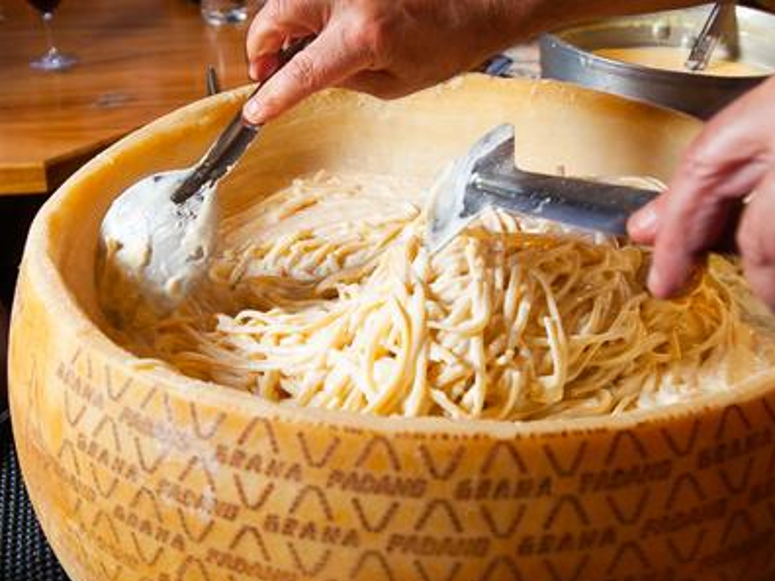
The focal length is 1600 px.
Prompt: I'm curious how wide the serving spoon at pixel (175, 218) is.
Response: about 5.3cm

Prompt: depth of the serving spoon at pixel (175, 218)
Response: about 81.3cm

